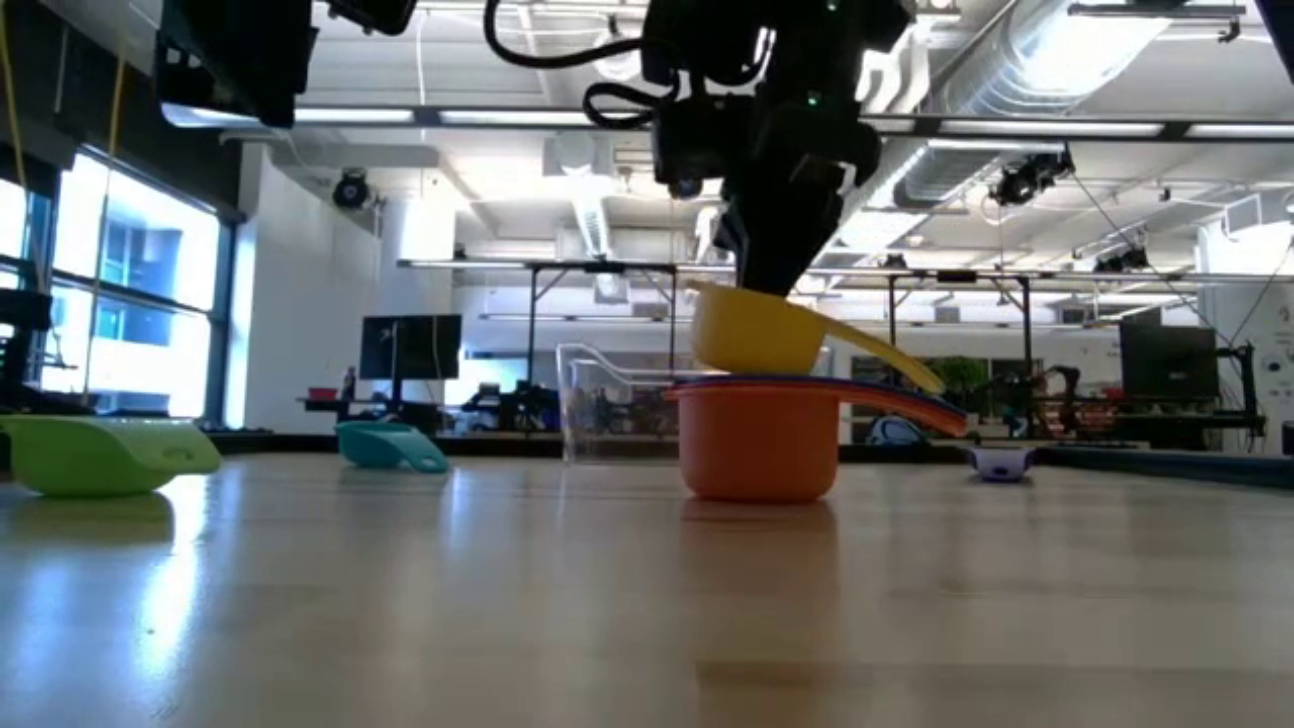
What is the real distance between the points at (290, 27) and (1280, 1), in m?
0.543
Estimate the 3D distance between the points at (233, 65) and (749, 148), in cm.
22.2
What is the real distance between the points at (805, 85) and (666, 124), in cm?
8.3
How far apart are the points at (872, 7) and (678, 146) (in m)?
0.143
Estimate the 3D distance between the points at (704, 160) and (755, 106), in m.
0.041
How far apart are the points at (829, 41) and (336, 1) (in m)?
0.267
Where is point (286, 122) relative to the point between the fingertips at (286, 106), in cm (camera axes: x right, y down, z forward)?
-0.4, 0.4, 0.7
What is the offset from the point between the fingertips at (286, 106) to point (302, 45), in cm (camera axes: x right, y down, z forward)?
0.9, -2.2, -0.5
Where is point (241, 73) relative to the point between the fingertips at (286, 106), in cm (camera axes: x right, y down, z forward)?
-2.1, -1.5, 0.5
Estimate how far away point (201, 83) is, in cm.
34.3
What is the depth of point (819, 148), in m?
0.300
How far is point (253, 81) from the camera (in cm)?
27.3
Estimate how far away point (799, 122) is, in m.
0.301
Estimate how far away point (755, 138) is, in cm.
30.4
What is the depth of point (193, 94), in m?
0.338
